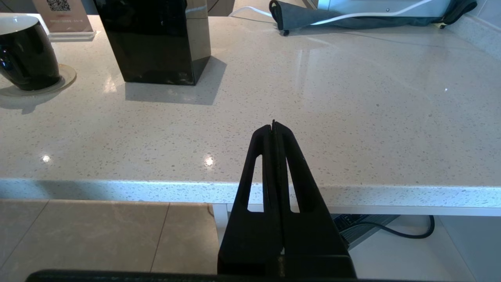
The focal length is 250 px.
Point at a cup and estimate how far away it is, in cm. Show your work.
Location: (27, 55)
Edges: (31, 16), (31, 90)
Size in the image = 90 - 16 = 74 px
Physical size ≈ 11.9 cm
Distance = focal length * physical size / size in the image = 250 * 11.9 / 74 = 40.2 cm
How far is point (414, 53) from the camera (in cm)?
57.6
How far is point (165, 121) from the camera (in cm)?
37.7
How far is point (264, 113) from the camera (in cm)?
39.6
